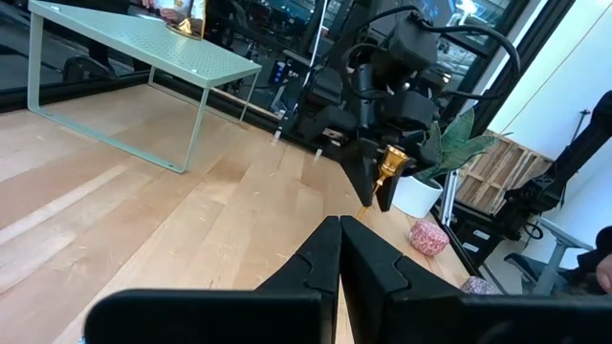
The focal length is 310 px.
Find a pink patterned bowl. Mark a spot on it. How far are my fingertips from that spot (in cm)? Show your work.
Where the fingertips would meet: pixel (337, 229), depth ≈ 11.0 cm
Pink patterned bowl: pixel (427, 238), depth ≈ 51.8 cm
Ahead = object depth - fingertip depth = 51.8 - 11.0 = 40.8 cm
Right of the fingertips ≈ 19.0 cm
Down from the fingertips ≈ 8.7 cm
Straight-line distance = sqrt(ahead^2 + right^2 + down^2) = sqrt(40.8^2 + 19.0^2 + 8.7^2) = 45.8 cm
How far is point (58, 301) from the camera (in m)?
0.216
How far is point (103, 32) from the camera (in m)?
0.362
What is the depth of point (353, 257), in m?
0.081
